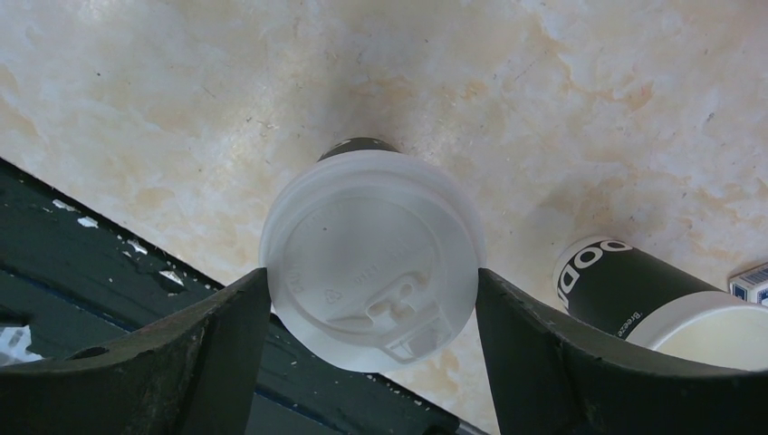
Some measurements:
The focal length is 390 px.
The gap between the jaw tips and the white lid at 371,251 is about 0.4 in.
